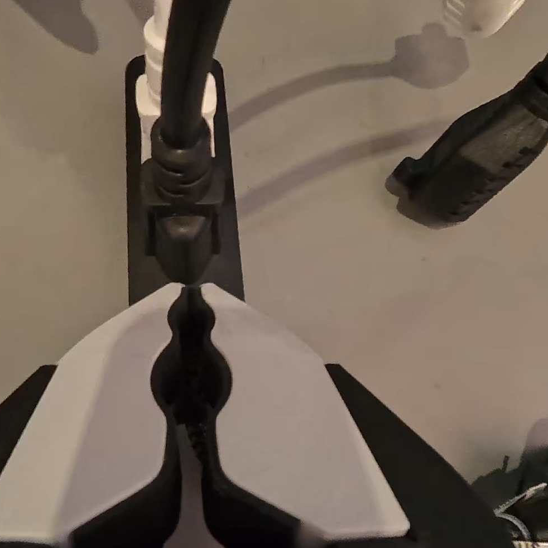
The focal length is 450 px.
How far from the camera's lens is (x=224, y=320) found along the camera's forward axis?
11.1 centimetres

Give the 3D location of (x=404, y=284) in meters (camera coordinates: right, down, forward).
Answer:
(0.049, 0.006, 0.191)

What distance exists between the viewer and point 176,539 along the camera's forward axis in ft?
0.45

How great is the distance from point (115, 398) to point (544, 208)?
0.20 metres

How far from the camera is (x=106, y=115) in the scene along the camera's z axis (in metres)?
0.19

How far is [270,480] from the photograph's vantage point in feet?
0.23

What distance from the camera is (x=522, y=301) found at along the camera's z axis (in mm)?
198

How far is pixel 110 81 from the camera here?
0.657ft

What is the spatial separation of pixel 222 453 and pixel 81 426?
0.087ft

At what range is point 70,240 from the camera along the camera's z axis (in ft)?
0.55

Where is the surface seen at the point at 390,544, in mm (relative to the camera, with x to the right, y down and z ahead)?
(16, 39, 63)

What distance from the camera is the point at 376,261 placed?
19.2 cm

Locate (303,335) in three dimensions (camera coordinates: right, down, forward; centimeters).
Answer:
(0.9, 2.5, 17.3)

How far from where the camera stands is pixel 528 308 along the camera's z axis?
19.8 centimetres
